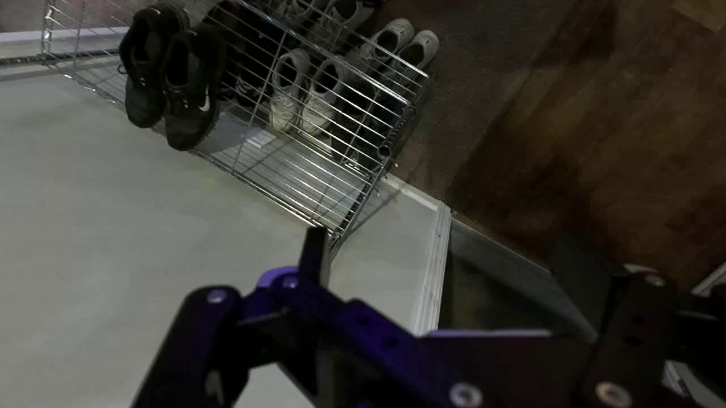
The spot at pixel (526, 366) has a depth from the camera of nine centimetres.
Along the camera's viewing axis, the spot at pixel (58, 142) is ninety-three centimetres out.
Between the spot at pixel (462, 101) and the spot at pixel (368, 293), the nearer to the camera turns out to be the spot at pixel (368, 293).
